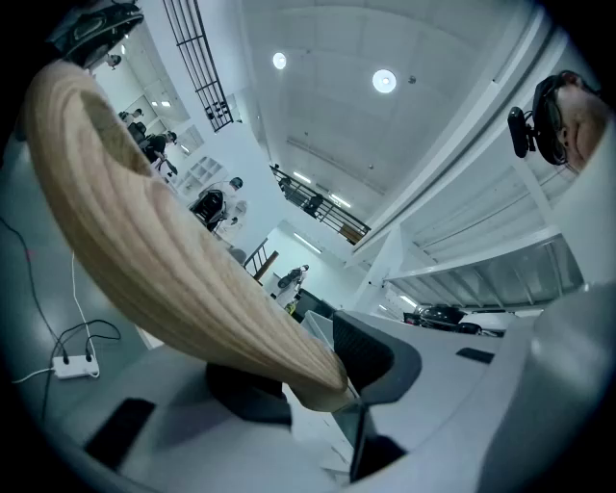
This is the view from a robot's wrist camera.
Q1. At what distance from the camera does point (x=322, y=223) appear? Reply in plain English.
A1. I'd estimate 15.0ft.

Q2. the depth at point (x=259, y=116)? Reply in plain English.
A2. Close to 15.4ft.

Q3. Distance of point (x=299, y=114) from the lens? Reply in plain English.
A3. Approximately 15.6ft.

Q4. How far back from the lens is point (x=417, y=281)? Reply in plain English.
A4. Roughly 3.6ft from the viewpoint.

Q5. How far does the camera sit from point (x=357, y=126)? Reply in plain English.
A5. I'd say 13.7ft.

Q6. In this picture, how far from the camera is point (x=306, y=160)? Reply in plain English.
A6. 23.1ft, roughly.

